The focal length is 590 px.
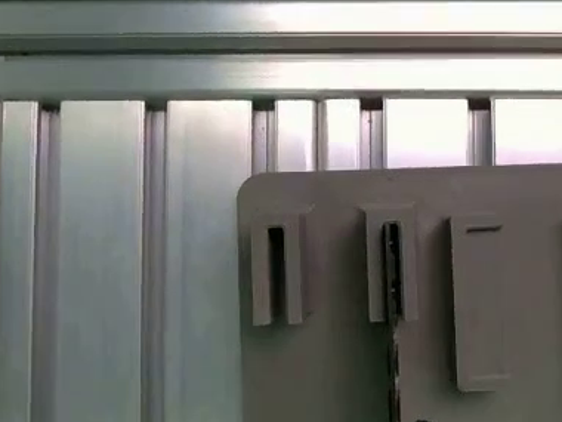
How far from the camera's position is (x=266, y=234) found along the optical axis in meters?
0.186

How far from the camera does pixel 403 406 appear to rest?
0.202 m

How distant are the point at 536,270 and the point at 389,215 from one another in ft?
0.196

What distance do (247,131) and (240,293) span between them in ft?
0.192

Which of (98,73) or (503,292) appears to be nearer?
(503,292)

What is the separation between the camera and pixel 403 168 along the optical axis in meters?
0.209

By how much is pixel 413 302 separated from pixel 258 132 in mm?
84

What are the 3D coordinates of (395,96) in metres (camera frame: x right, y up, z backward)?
(0.042, 0.042, -0.211)

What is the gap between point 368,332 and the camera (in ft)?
0.669

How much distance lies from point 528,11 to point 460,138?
0.054 m

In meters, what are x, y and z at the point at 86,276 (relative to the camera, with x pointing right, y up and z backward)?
(-0.069, -0.023, -0.221)

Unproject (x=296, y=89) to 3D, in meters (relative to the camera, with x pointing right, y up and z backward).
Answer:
(0.006, 0.044, -0.214)

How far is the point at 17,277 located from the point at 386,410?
141 mm

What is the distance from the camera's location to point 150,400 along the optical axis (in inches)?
8.58

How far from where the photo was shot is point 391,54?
21.1 centimetres

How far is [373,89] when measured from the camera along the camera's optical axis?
211 millimetres

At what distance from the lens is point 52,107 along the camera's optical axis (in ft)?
0.739

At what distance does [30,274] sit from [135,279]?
0.038 meters

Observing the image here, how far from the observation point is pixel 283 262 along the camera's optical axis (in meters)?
0.192
